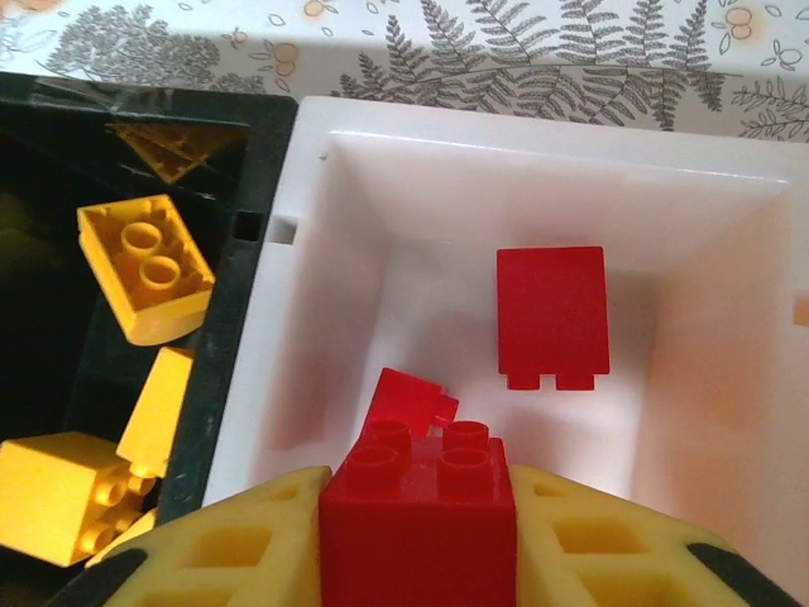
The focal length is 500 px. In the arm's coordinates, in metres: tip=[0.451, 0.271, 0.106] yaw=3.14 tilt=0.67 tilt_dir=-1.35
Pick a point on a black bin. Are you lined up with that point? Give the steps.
Black bin: pixel (219, 323)
Spot straight below the gripper: (414, 491)
Offset right in the image: about -0.047 m
Offset up in the image: about 0.036 m
Image right, in the arm's axes = (cos(yaw), sin(yaw)) = (cos(3.14), sin(3.14)) = (-1.000, 0.002)
Image up, in the arm's axes = (-sin(yaw), cos(yaw)) = (-0.002, -1.000)
Move = offset right * image right + offset up * image up = -0.047 * (-1.000, 0.002) + 0.036 * (-0.002, -1.000) = (0.047, -0.036) m
Goal = tip + move = (0.451, 0.271) + (0.047, -0.036) = (0.498, 0.235) m
Distance to move = sqrt(0.047^2 + (-0.036)^2) = 0.059 m
Lined up (within 0.02 m)? 0.059 >= 0.02, so no
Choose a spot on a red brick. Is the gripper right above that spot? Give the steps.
Red brick: pixel (417, 507)
Spot straight below the gripper: (414, 491)
Offset right in the image: about 0.004 m
Offset up in the image: about 0.001 m
Image right, in the arm's axes = (cos(yaw), sin(yaw)) = (cos(3.14), sin(3.14)) = (-1.000, 0.002)
Image up, in the arm's axes = (-sin(yaw), cos(yaw)) = (-0.002, -1.000)
Move = offset right * image right + offset up * image up = 0.004 * (-1.000, 0.002) + 0.001 * (-0.002, -1.000) = (-0.004, -0.001) m
Goal = tip + move = (0.451, 0.271) + (-0.004, -0.001) = (0.447, 0.270) m
Distance to move = sqrt((-0.004)^2 + (-0.001)^2) = 0.004 m
Lined up (within 0.02 m)? 0.004 < 0.02, so yes
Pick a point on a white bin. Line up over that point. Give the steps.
White bin: pixel (531, 157)
Spot straight below the gripper: (414, 491)
Offset right in the image: about 0.027 m
Offset up in the image: about 0.070 m
Image right, in the arm's axes = (cos(yaw), sin(yaw)) = (cos(3.14), sin(3.14)) = (-1.000, 0.002)
Image up, in the arm's axes = (-sin(yaw), cos(yaw)) = (-0.002, -1.000)
Move = offset right * image right + offset up * image up = 0.027 * (-1.000, 0.002) + 0.070 * (-0.002, -1.000) = (-0.027, -0.070) m
Goal = tip + move = (0.451, 0.271) + (-0.027, -0.070) = (0.424, 0.201) m
Distance to move = sqrt((-0.027)^2 + (-0.070)^2) = 0.075 m
Lined up before the move (within 0.02 m)? 0.075 >= 0.02, so no
